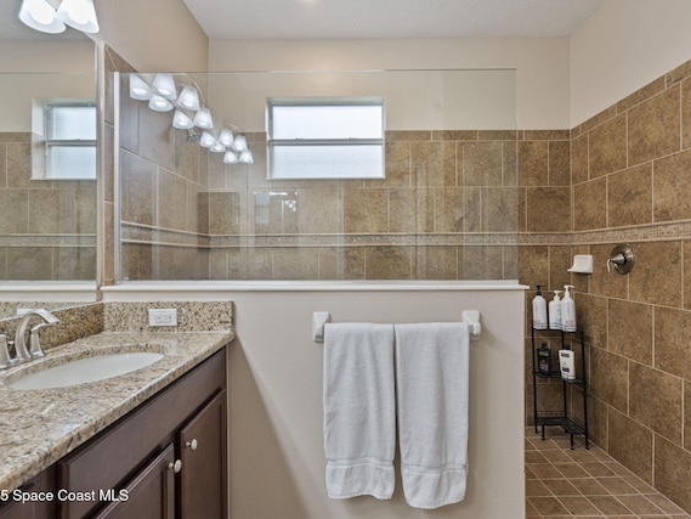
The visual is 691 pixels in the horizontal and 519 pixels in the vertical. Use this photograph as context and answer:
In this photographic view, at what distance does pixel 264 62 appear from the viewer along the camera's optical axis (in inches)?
111

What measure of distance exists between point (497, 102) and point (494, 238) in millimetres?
696

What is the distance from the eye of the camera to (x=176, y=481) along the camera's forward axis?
1.16 m

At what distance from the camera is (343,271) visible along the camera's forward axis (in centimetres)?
195

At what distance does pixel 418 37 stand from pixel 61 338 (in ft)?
9.08

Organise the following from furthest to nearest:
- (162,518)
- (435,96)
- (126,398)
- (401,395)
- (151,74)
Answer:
1. (435,96)
2. (151,74)
3. (401,395)
4. (162,518)
5. (126,398)

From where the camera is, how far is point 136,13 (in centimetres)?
188

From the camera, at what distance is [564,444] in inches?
98.4

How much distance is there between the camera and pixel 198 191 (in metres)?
2.19

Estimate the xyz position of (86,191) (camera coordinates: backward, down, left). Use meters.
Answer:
(-1.59, -0.28, 1.05)

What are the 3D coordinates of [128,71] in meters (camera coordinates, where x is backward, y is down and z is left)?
(-1.78, -0.86, 1.00)

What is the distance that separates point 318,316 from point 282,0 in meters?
2.02

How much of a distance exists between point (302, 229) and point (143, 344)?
0.99 meters

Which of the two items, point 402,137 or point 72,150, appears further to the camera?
point 402,137

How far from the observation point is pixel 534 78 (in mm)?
2759

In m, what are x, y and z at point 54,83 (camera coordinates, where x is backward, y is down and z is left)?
(-1.46, -0.66, 1.09)

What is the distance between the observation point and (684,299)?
5.96 feet

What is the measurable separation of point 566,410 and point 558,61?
2499 millimetres

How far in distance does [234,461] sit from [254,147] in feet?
5.49

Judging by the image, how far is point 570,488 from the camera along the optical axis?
2.04m

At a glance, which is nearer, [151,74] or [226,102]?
[151,74]

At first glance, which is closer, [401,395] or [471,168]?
[401,395]

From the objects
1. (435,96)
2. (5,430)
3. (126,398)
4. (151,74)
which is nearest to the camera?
(5,430)
